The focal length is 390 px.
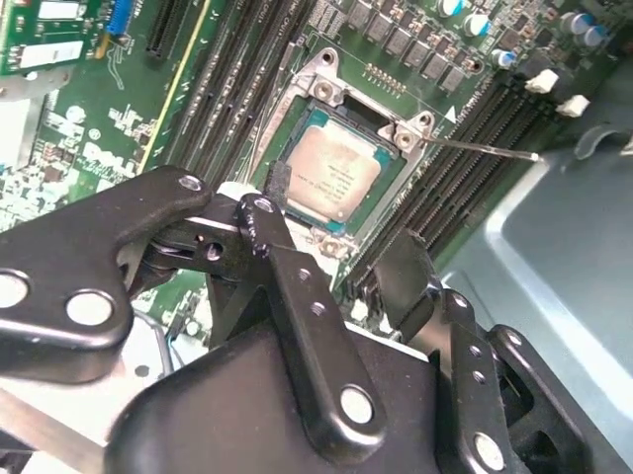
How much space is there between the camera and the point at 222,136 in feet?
0.641

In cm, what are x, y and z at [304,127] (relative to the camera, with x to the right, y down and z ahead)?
(-0.5, -5.2, 19.0)

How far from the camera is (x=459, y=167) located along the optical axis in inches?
8.06

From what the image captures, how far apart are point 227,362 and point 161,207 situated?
0.134 ft

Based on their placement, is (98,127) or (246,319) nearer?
(246,319)

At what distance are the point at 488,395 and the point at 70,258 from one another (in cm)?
8.2

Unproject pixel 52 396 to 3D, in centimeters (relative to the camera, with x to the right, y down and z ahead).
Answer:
(-3.7, 2.3, 5.4)

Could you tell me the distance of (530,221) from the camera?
19.9 cm

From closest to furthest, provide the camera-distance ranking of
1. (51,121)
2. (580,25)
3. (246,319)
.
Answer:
1. (246,319)
2. (580,25)
3. (51,121)

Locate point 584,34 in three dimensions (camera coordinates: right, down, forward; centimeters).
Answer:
(12.0, -8.9, 17.2)

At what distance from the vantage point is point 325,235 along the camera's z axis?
22.1cm

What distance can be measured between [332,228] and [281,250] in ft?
0.425

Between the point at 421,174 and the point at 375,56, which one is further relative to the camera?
the point at 421,174

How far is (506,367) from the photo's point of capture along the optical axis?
4.10 inches

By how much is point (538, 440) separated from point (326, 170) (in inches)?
5.60

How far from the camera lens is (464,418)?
0.070 m

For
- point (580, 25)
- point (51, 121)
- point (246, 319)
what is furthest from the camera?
point (51, 121)

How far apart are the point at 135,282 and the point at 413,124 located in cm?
15.4

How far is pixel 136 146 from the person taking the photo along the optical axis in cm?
20.0

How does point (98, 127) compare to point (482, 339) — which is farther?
point (98, 127)

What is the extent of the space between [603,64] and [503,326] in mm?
153

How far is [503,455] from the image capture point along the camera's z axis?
6.6 centimetres

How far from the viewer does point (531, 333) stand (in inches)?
6.46
